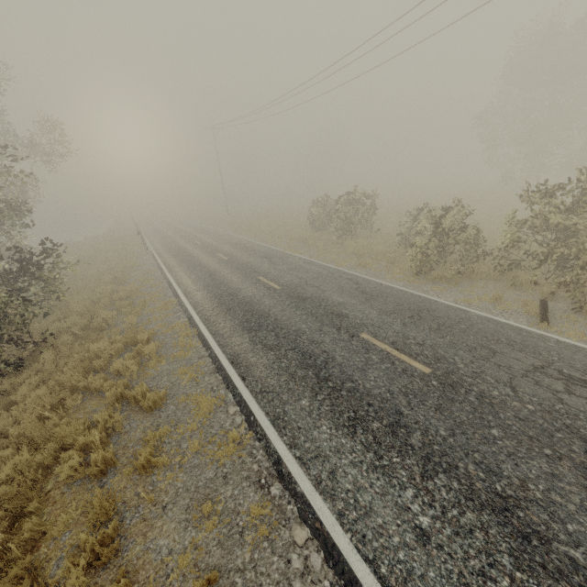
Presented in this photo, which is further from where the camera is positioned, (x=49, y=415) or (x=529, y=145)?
(x=529, y=145)

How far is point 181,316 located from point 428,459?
9.90m

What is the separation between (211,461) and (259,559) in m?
1.89

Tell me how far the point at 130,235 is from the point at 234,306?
103ft

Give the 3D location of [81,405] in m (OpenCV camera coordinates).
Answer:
(-5.42, 2.87, 7.49)

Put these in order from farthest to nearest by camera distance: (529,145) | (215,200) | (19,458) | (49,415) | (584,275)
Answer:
1. (215,200)
2. (529,145)
3. (584,275)
4. (49,415)
5. (19,458)

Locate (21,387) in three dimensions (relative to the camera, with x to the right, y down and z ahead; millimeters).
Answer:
(-7470, 2583, 8062)

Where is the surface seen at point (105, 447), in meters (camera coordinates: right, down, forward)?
(-3.87, 3.16, 6.03)

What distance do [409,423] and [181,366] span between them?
6.23m

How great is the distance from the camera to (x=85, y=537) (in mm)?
4168

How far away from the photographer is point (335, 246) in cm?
1900

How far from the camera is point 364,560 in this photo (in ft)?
12.0

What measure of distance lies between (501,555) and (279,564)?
2.73 metres

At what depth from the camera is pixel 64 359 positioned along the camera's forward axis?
9.29 meters

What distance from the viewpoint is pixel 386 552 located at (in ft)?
12.1

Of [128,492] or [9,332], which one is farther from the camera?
[9,332]

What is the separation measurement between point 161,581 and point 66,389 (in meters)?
6.01

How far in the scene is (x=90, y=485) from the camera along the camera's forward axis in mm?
5293

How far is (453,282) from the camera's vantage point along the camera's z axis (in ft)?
37.7

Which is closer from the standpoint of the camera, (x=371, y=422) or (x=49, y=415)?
(x=371, y=422)

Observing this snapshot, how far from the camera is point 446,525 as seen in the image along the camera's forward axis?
386cm

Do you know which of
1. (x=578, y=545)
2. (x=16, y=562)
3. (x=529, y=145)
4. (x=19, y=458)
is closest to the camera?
(x=578, y=545)
